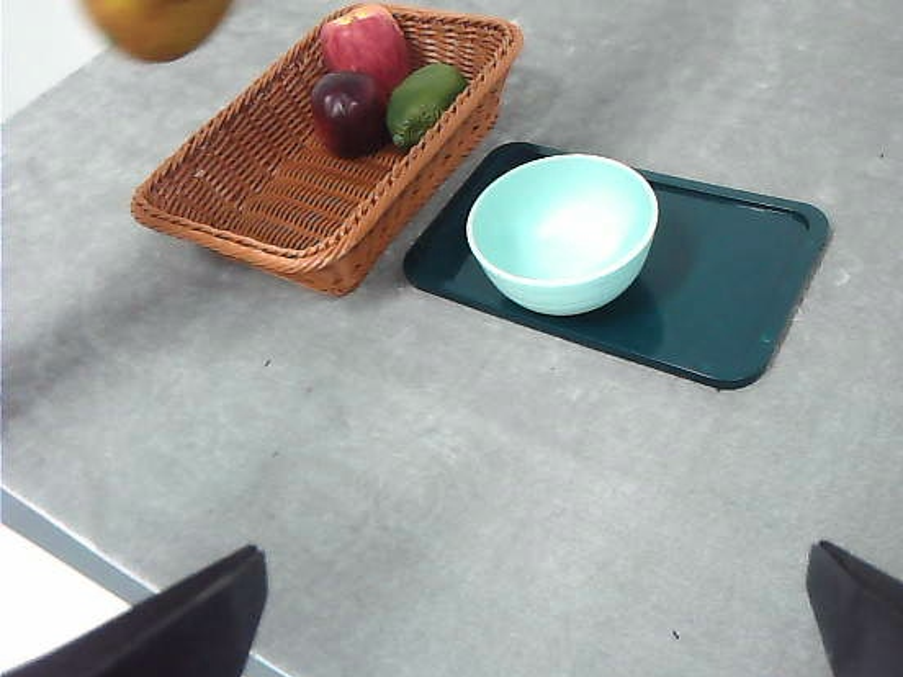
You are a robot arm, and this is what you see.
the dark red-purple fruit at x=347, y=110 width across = 5 centimetres.
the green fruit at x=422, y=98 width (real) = 4 centimetres.
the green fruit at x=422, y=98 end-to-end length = 7 centimetres.
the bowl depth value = 51 centimetres.
